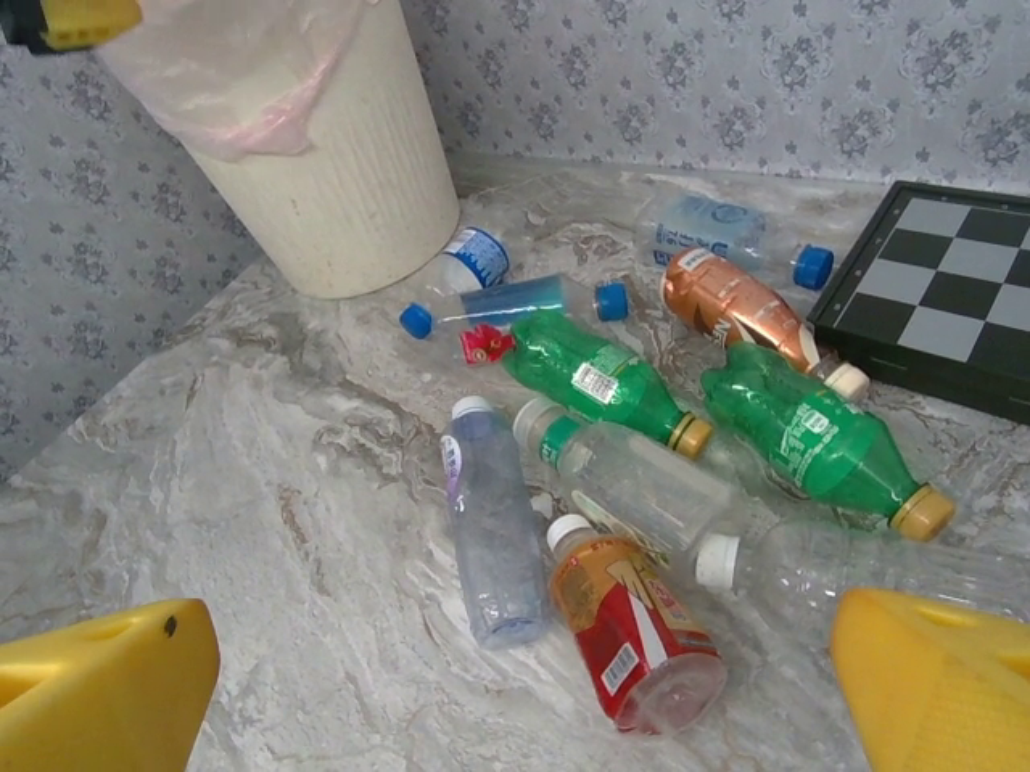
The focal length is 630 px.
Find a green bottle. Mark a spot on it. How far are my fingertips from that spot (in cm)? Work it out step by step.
Where the fingertips would meet: pixel (524, 624), depth ~ 9.3 cm
Green bottle: pixel (834, 449), depth ~ 35.5 cm
Ahead = object depth - fingertip depth = 35.5 - 9.3 = 26.2 cm
Right of the fingertips ~ 17.9 cm
Down from the fingertips ~ 0.0 cm
Distance = sqrt(ahead**2 + right**2 + down**2) = sqrt(26.2**2 + 17.9**2 + 0.0**2) = 31.7 cm
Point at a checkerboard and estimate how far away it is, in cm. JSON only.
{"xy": [924, 306], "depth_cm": 42.4}
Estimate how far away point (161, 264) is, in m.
0.754
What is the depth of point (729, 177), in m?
0.651
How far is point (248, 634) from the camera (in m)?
0.438
